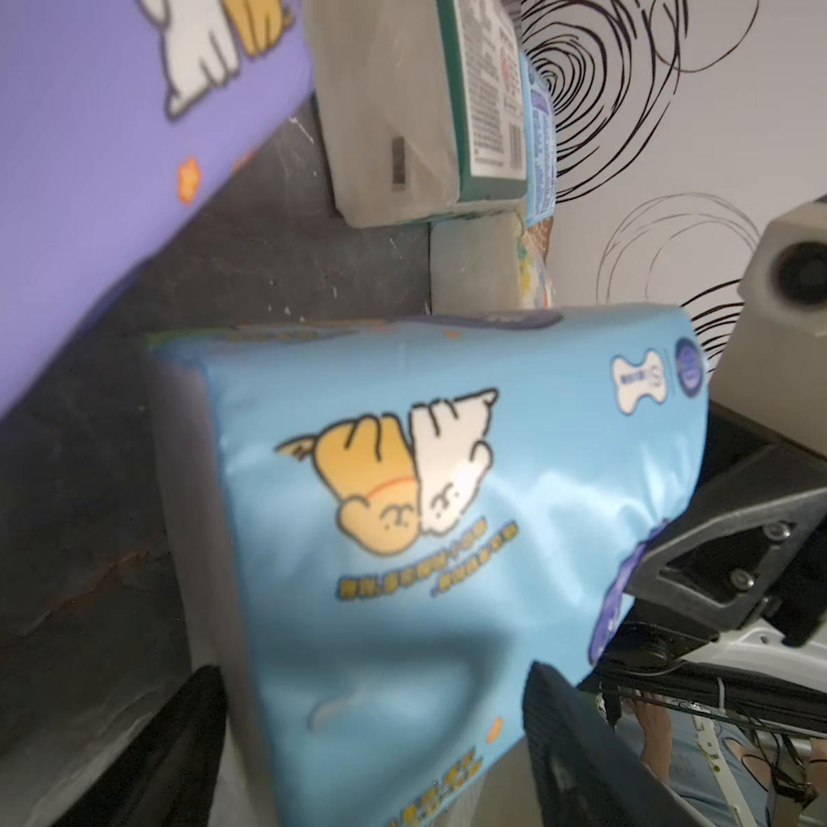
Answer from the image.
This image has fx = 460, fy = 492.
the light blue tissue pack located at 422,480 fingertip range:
4.4 cm.
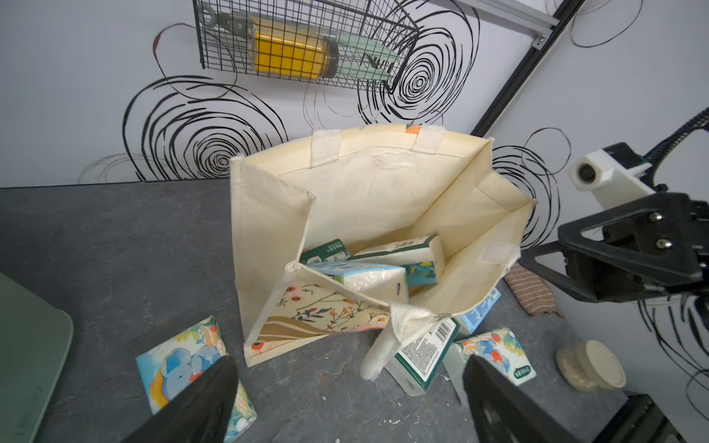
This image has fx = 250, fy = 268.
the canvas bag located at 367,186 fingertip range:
29.2 cm.
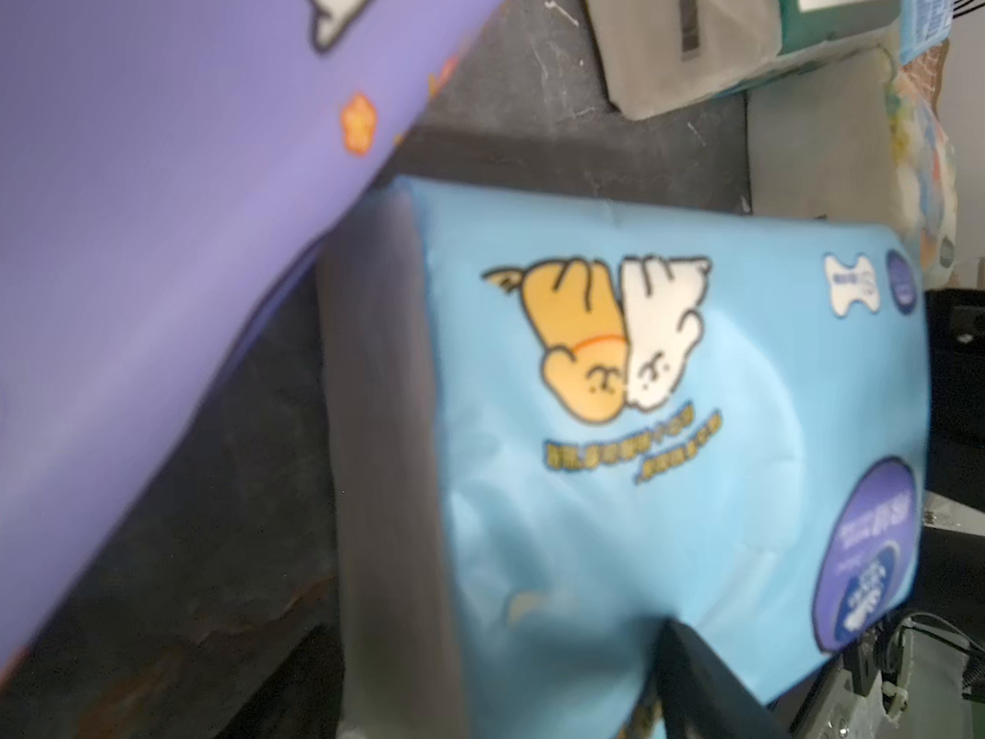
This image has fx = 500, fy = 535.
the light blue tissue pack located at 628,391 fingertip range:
5.5 cm.
